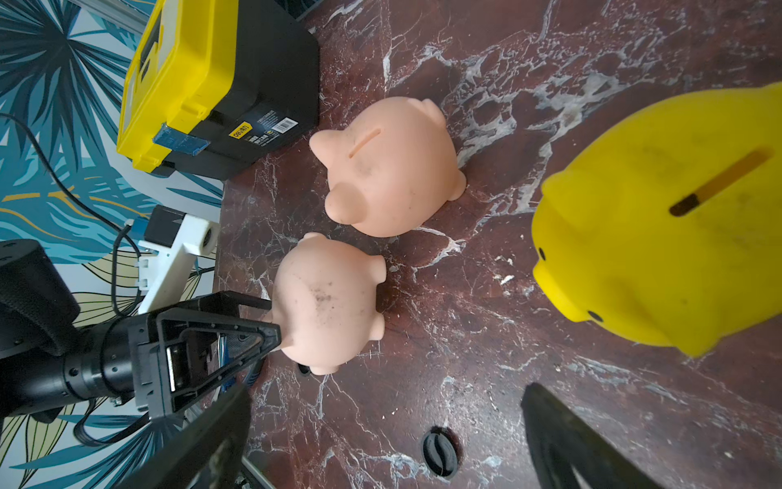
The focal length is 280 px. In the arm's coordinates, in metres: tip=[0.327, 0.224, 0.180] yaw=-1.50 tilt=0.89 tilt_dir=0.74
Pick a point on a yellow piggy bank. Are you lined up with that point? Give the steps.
Yellow piggy bank: pixel (658, 219)
Where the gripper would land if it went straight down: (511, 341)
Offset right in the picture ≈ 0.083 m
Offset up in the picture ≈ 0.060 m
Picture right, in the arm's axes = (cos(yaw), sin(yaw)) = (cos(-1.50), sin(-1.50)) = (0.071, -0.997)
Picture up, in the arm's axes = (-sin(yaw), cos(yaw)) = (0.997, 0.071)
Move = offset right × picture right + offset up × picture up = 0.083 × (0.071, -0.997) + 0.060 × (0.997, 0.071) = (0.066, -0.078) m
Goal = tip + move = (0.327, 0.224) + (0.066, -0.078) = (0.393, 0.146) m
Distance to move = √(0.066² + (-0.078)²) = 0.102 m
Lined up (within 0.02 m)? 0.102 ≥ 0.02, so no
